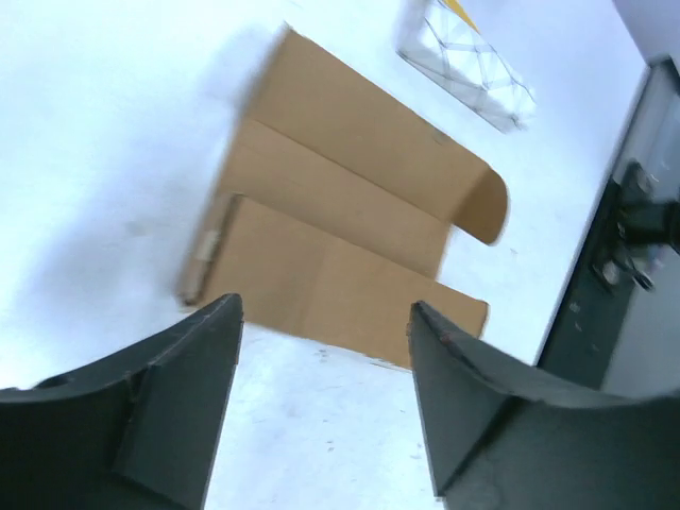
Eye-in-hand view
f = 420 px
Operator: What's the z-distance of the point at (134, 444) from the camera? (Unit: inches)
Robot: 2.8 inches.
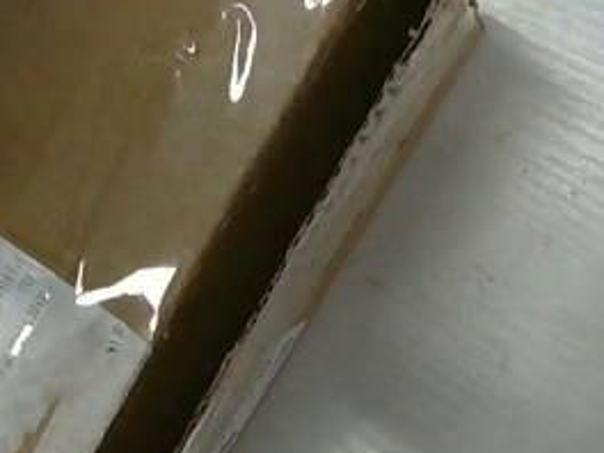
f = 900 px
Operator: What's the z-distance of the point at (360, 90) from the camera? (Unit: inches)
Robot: 5.8 inches.
